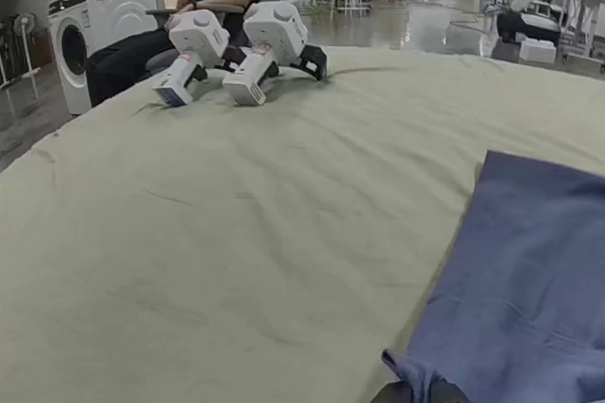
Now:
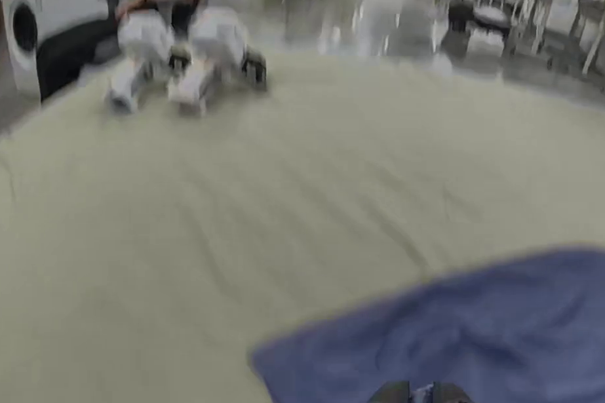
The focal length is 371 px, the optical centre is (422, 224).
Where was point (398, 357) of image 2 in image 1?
[511, 344]
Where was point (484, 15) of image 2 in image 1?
[533, 23]
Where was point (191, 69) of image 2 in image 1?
[247, 61]
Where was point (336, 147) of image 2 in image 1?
[409, 127]
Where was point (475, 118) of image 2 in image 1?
[550, 102]
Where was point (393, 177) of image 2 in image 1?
[476, 154]
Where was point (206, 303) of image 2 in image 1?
[265, 283]
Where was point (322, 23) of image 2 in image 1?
[371, 40]
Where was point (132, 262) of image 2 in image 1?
[176, 241]
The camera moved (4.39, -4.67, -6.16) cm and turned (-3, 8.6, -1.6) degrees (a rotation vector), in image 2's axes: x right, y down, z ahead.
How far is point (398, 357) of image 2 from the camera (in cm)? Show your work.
In image 1: (511, 344)
Lens distortion: too large to triangulate
Depth by eye ≈ 32.0 cm
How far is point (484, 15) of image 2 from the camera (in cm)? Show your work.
In image 1: (533, 23)
Lens distortion: too large to triangulate
Depth by eye ≈ 350.0 cm
